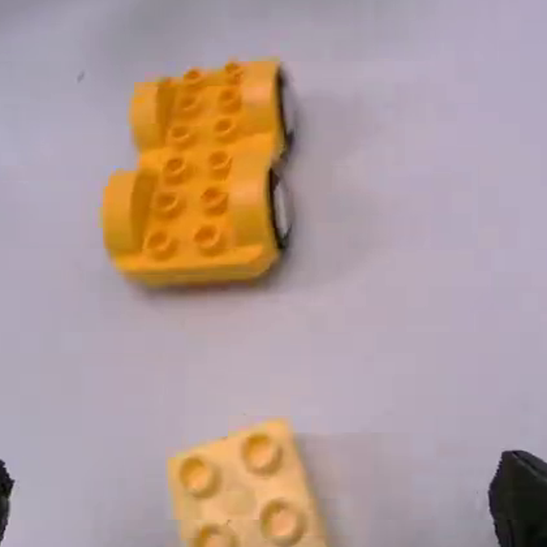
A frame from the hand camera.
Operator: If your eyes travel up the frame, which of the yellow vehicle at x=201, y=215 or the yellow block at x=244, y=504 is the final one they meet?
Robot: the yellow vehicle
Operator: If a loop walks image rows from top to bottom, which of the yellow block at x=244, y=504 or the yellow vehicle at x=201, y=215 does it hit first?
Robot: the yellow vehicle
